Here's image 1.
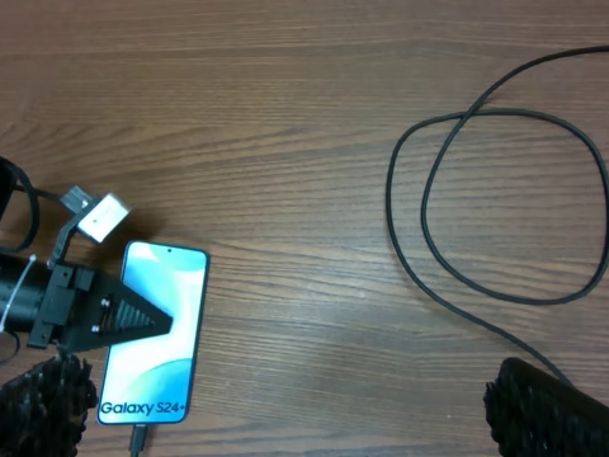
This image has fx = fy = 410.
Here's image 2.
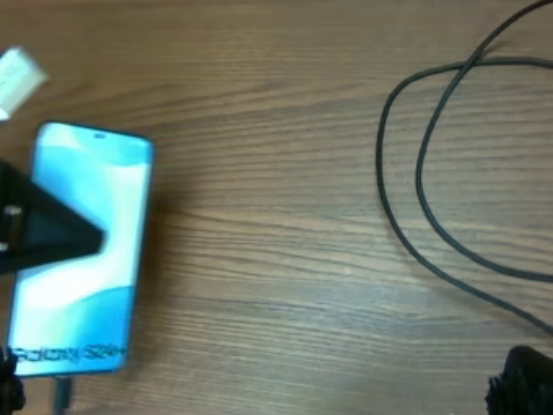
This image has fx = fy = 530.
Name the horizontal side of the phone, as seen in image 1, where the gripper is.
right

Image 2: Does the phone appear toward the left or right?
left

